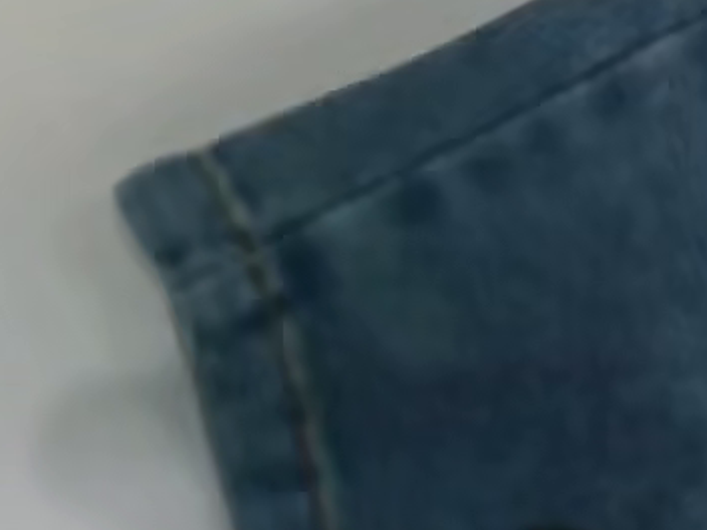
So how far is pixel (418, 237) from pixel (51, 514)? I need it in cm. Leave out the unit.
8.3

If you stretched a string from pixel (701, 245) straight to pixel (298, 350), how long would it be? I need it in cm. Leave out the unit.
7.6

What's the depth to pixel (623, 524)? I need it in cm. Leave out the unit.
21.5

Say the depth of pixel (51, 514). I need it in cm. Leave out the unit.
21.4

